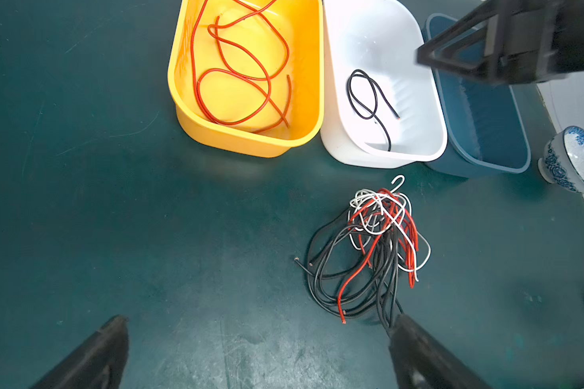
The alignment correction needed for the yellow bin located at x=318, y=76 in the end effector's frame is 7.5 cm right and 5.2 cm up.
